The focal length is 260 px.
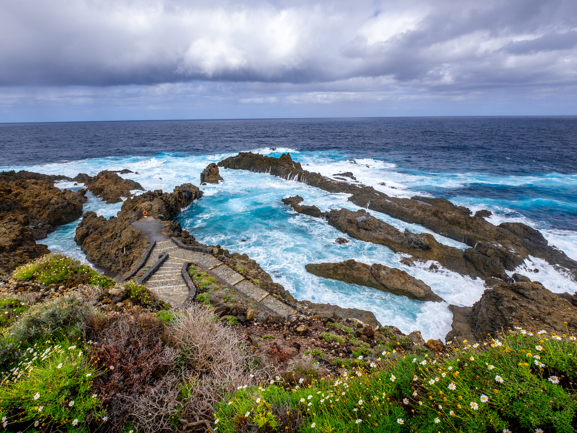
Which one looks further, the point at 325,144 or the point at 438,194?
the point at 325,144

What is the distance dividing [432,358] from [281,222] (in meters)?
18.4

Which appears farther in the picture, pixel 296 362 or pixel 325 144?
pixel 325 144

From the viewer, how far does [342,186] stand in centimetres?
3184

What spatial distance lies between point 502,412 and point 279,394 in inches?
117

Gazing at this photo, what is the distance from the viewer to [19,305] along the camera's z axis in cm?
690

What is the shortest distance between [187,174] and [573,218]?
4410cm

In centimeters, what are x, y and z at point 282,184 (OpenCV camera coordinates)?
(-85, -430, 3591)

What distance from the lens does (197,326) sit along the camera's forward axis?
567 cm

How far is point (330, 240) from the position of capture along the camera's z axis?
2069cm

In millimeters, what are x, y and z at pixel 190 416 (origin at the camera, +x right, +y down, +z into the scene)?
(-1609, 3255, 4233)

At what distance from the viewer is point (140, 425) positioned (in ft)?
12.9

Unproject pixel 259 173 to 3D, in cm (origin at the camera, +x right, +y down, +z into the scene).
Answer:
(-465, -660, 4092)

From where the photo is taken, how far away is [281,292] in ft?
43.5

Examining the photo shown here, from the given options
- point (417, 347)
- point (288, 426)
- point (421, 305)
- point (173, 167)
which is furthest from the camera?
point (173, 167)

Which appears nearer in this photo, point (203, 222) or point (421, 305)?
point (421, 305)

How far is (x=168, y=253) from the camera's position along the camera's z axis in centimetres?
1470

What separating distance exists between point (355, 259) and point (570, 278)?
12.4 metres

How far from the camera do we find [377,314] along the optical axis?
13.4 metres

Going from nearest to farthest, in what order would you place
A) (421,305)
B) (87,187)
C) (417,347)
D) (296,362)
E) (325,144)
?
(296,362) → (417,347) → (421,305) → (87,187) → (325,144)

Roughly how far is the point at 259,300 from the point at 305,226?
12.7m

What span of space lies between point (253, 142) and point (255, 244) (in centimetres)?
6155

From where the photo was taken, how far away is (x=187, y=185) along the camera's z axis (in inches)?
1169
